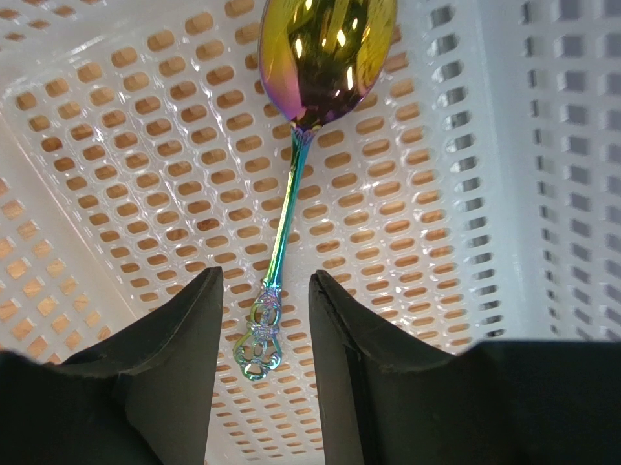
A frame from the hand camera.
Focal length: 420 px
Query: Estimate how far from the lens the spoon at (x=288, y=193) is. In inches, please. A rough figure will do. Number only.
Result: 7
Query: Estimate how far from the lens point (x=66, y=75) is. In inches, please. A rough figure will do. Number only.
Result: 6
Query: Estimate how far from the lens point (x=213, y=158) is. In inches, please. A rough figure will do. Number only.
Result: 7
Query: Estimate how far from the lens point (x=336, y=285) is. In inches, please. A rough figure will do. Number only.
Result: 5
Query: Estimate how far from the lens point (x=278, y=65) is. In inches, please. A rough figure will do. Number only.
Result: 5
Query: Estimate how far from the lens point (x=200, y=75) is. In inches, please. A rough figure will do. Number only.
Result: 6
